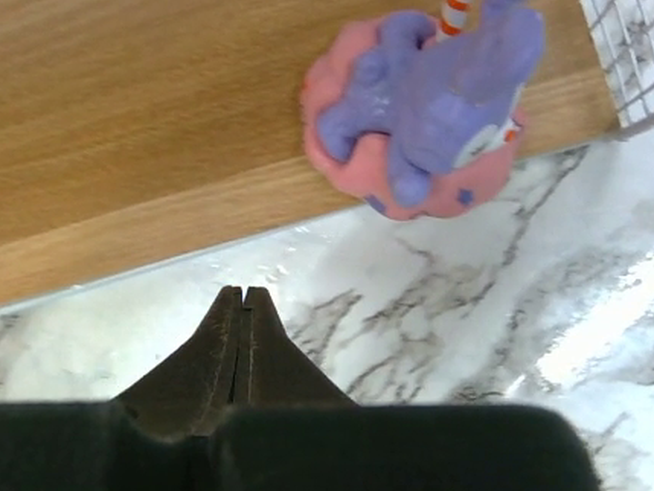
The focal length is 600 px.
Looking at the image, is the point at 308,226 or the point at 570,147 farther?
the point at 308,226

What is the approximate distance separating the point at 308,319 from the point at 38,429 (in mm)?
173

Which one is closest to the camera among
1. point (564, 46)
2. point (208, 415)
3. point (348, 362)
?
point (208, 415)

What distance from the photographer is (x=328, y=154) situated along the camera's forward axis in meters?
0.170

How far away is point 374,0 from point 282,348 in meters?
0.130

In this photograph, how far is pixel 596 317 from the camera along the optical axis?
0.636 feet

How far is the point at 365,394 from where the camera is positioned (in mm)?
202

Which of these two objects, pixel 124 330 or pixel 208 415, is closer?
pixel 208 415

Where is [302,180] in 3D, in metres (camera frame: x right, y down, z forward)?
(-0.008, -0.021, 0.191)

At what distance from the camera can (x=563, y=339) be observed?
195 millimetres

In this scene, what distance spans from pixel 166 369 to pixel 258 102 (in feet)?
0.395

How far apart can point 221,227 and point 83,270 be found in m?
0.052

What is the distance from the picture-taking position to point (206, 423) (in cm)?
6.9

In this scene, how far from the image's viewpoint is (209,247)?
0.206 meters

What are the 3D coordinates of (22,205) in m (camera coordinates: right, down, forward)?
(-0.108, -0.014, 0.202)

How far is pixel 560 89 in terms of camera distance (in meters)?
0.181

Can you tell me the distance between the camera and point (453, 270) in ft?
0.652

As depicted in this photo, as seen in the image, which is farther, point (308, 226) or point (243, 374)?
point (308, 226)

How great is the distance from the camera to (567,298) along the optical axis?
0.195m

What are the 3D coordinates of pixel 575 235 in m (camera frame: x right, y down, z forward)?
(0.077, -0.003, 0.194)

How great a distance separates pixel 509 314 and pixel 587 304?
0.92 inches

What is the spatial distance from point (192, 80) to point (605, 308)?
0.150 metres

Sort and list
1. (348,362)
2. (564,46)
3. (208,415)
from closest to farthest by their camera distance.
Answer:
(208,415), (564,46), (348,362)
